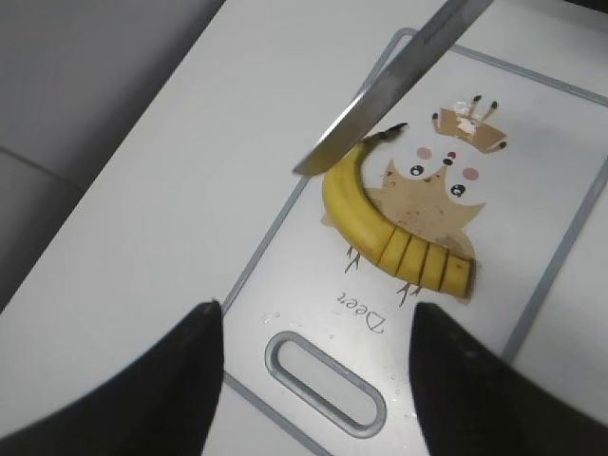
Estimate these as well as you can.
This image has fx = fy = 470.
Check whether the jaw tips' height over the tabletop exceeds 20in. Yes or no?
no
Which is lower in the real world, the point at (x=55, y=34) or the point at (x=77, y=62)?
the point at (x=77, y=62)
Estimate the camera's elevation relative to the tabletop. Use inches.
approx. 15.7in
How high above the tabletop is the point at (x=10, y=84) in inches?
approx. 4.1in
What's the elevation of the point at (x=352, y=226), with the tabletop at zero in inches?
approx. 1.3in
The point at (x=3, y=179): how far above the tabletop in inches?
approx. 2.2in
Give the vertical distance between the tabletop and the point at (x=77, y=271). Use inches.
approx. 0.0in
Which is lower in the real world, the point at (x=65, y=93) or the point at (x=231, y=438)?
the point at (x=231, y=438)
